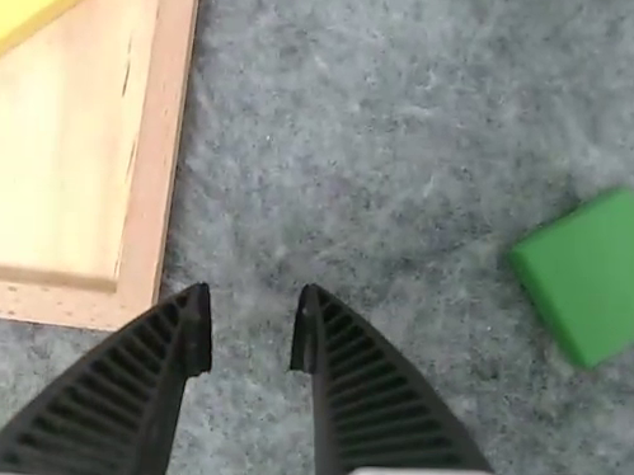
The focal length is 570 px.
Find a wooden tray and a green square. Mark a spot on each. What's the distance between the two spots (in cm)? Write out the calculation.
Wooden tray: at (23, 211), depth ~ 16.0 cm
Green square: at (582, 266), depth ~ 15.6 cm
Offset in the image plane ~ 15.3 cm
Depth offset = 16.0 - 15.6 = 0.4 cm
Total distance = sqrt(offset in the image plane**2 + depth offset**2) = sqrt(15.3**2 + 0.4**2) = 15.3 cm
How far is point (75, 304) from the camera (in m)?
0.15
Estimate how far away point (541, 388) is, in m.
0.16
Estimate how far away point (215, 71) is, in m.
0.17
